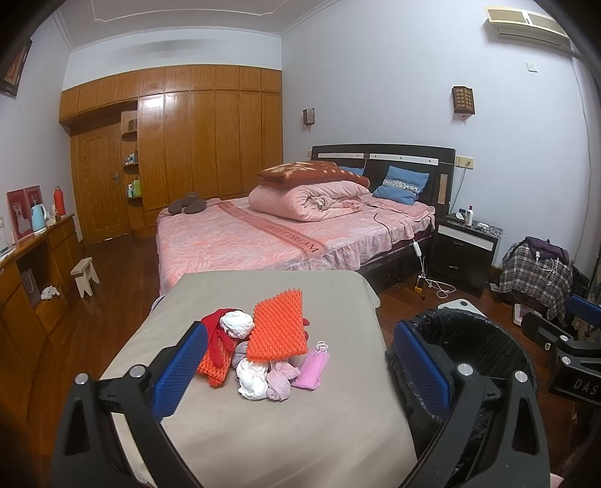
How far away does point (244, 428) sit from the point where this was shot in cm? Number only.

25.7

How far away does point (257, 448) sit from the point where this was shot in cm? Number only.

22.8

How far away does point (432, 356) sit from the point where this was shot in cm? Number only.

7.6

